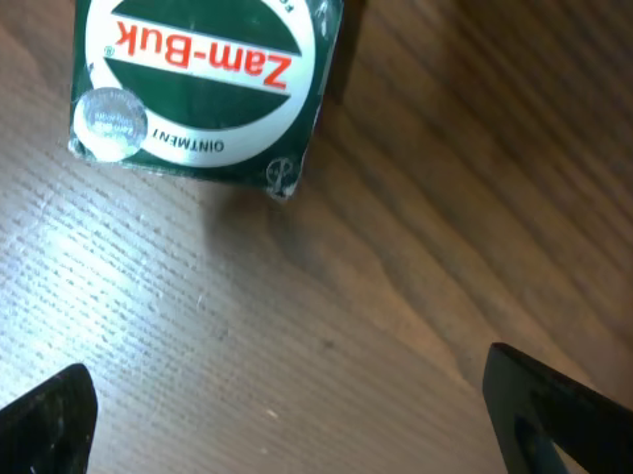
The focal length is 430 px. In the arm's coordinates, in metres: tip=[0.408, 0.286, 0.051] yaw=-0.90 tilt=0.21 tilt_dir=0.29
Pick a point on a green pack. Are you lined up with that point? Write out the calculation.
Green pack: pixel (199, 71)
Going straight down, the gripper lands at: (264, 297)
Gap right in the picture ≈ -0.017 m
Gap up in the picture ≈ 0.070 m
Picture right, in the arm's axes = (cos(yaw), sin(yaw)) = (cos(-0.90), sin(-0.90)) = (0.622, -0.783)
Picture up, in the arm's axes = (-sin(yaw), cos(yaw)) = (0.783, 0.622)
Move = gap right × picture right + gap up × picture up = -0.017 × (0.622, -0.783) + 0.070 × (0.783, 0.622) = (0.044, 0.057) m
New position = tip + move = (0.408, 0.286) + (0.044, 0.057) = (0.452, 0.343) m
Length of the move = √(0.044² + 0.057²) = 0.072 m
Lined up (within 0.02 m)? 0.072 ≥ 0.02, so no
